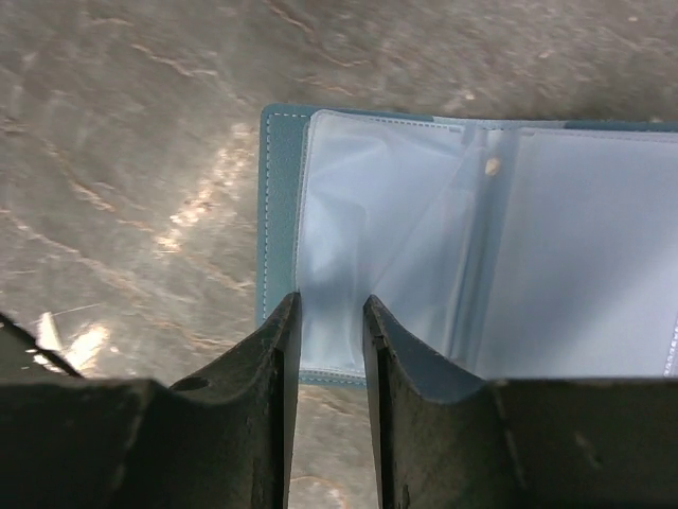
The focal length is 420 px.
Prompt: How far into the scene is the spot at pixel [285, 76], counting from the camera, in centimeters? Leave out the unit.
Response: 14.3

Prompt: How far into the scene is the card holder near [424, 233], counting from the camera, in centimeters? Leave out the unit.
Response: 14.8

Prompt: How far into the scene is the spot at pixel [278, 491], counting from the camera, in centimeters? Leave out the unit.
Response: 8.8

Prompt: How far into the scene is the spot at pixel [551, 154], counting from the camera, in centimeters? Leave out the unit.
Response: 13.5

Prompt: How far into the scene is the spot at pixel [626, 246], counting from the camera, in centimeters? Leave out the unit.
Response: 13.8

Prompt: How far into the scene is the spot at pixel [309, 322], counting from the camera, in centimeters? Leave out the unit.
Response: 15.8

